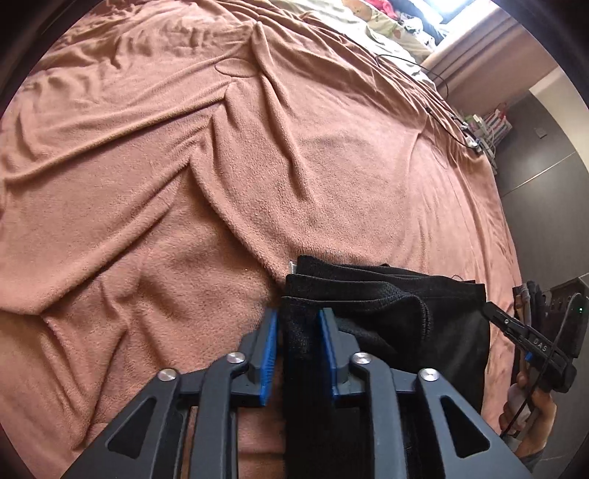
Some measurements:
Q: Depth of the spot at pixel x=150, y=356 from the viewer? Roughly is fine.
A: 9 centimetres.
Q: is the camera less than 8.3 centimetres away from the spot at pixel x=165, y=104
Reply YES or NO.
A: NO.
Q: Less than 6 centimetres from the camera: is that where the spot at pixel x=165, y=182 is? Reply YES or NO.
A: NO.
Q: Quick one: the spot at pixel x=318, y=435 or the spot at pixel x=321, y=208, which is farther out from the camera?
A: The spot at pixel x=321, y=208.
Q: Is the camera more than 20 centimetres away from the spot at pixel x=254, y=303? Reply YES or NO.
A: NO.
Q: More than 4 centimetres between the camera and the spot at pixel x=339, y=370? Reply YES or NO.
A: YES.
